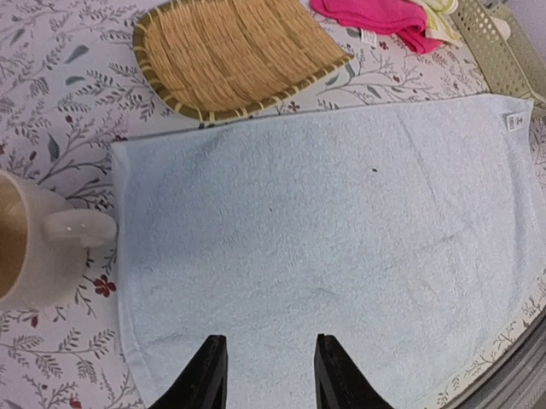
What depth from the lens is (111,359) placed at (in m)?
0.189

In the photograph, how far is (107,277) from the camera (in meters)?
0.206

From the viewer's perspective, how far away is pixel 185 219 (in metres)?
0.233

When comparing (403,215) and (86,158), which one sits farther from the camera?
(403,215)

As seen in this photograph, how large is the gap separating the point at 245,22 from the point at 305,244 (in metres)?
0.246

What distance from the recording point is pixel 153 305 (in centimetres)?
21.0

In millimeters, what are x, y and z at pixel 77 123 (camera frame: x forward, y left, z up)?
(228, 183, 74)

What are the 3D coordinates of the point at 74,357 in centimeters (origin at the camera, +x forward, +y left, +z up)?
(18.0, 16.3, -13.1)

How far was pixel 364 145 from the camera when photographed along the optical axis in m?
0.294

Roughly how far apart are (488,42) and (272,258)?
54.7cm

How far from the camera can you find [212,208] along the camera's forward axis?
0.241m

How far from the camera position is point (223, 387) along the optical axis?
85mm

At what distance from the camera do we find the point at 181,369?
201mm

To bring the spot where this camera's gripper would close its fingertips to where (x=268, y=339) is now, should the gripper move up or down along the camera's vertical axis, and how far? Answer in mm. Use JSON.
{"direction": "down", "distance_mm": 64}

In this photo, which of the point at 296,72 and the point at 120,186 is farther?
the point at 296,72

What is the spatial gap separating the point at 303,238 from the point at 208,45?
218mm

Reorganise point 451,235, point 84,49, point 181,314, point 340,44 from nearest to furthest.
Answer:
point 181,314, point 84,49, point 451,235, point 340,44

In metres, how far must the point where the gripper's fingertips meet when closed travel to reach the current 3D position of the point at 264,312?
0.142

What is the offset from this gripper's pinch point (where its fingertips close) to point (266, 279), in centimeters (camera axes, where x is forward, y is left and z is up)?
(14.3, 0.3, -1.4)

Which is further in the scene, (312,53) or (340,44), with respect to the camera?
(340,44)

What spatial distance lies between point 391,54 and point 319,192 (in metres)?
0.246

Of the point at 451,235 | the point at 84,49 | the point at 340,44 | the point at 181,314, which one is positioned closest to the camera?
the point at 181,314

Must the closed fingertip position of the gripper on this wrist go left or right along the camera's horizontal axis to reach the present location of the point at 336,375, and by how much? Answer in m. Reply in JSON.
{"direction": "right", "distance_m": 0.017}

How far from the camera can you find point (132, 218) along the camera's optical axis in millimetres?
222

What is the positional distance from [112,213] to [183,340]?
0.120 m

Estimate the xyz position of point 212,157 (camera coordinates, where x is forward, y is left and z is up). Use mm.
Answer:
(251, 50, 38)

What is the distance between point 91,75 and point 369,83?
0.316m
